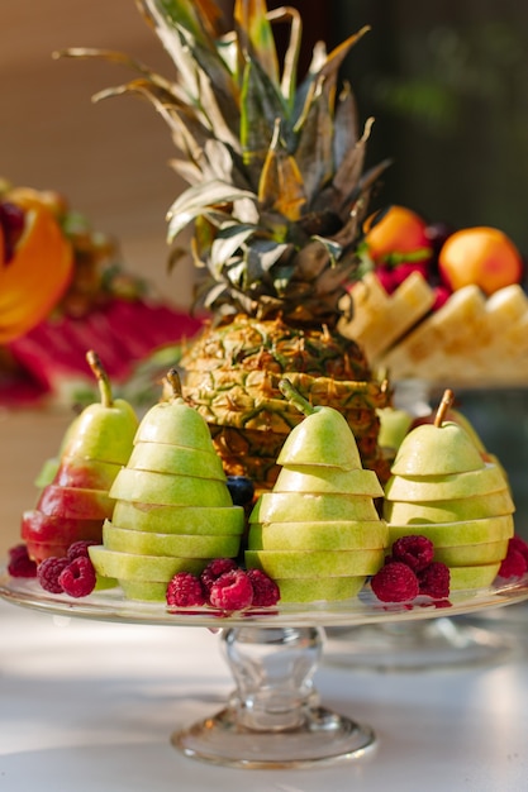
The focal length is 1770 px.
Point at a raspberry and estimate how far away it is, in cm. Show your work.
Pixel: (395, 582)
Opposite edges: (371, 582), (417, 583)
Apparent size = √((417 − 371)² + (583 − 582)²) = 46 px
Actual size ≈ 2.2 cm
Depth = focal length × actual size / apparent size = 1770 × 2.2 / 46 = 84.7 cm
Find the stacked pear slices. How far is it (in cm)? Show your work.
Pixel: (169, 505)
Opposite edges: (146, 599), (176, 373)
Apparent size = √((176 − 146)² + (599 − 373)²) = 228 px
Actual size ≈ 11.4 cm
Depth = focal length × actual size / apparent size = 1770 × 11.4 / 228 = 88.5 cm
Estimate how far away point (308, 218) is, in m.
1.002
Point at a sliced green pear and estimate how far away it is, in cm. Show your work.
Pixel: (318, 535)
Opposite edges: (248, 537), (388, 534)
Apparent size = √((388 − 248)² + (537 − 534)²) = 140 px
Actual size ≈ 6.9 cm
Depth = focal length × actual size / apparent size = 1770 × 6.9 / 140 = 87.2 cm
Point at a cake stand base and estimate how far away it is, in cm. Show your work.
Pixel: (275, 709)
Opposite edges: (174, 734), (374, 734)
Apparent size = 374 − 174 = 200 px
Actual size ≈ 11.2 cm
Depth = focal length × actual size / apparent size = 1770 × 11.2 / 200 = 99.1 cm
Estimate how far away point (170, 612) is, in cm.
85.4
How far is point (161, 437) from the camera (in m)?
0.897
